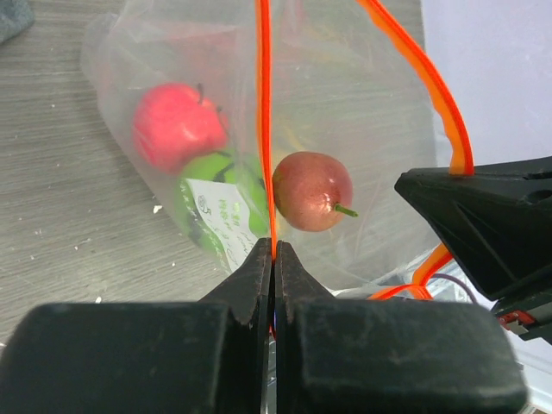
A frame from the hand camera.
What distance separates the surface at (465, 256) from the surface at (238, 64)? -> 32.1 cm
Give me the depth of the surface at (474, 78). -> 59.2 cm
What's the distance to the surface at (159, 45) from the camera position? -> 34.3 cm
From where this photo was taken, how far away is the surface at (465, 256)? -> 18.0 cm
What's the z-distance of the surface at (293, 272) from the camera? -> 10.2 cm
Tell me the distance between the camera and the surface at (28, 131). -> 29.2 cm
